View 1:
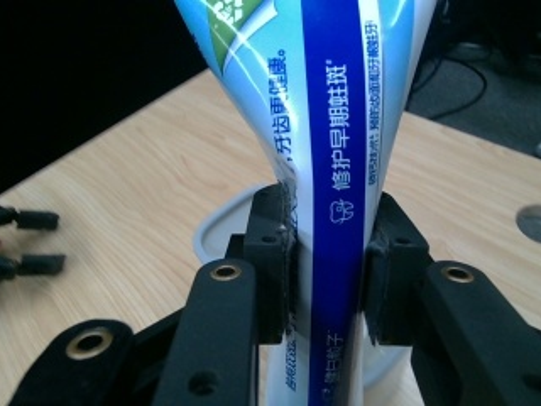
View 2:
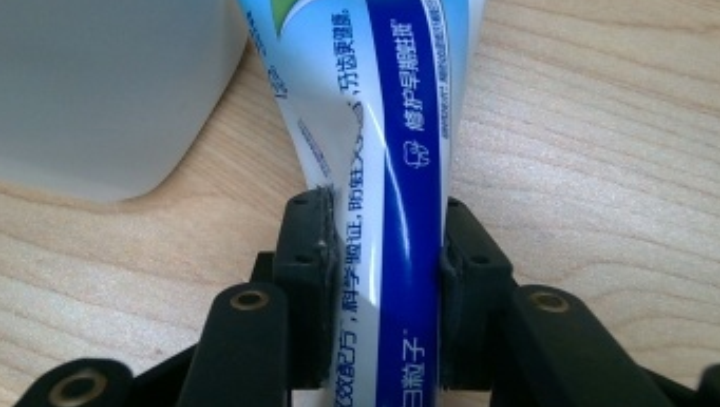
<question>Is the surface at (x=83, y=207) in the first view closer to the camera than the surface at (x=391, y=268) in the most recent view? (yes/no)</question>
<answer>no</answer>
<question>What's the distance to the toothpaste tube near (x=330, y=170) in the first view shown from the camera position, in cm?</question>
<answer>7.5cm</answer>
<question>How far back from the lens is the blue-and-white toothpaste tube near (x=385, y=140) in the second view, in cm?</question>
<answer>7.5cm</answer>
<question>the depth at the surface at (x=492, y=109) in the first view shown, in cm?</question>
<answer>142.1cm</answer>
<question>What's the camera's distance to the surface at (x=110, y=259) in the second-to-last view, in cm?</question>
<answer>40.3cm</answer>
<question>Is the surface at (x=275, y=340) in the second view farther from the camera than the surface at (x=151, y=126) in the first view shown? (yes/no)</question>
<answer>no</answer>
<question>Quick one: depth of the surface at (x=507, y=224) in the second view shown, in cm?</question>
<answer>11.7cm</answer>
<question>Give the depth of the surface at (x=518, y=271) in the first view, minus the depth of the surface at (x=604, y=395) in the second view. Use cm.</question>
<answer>25.1cm</answer>
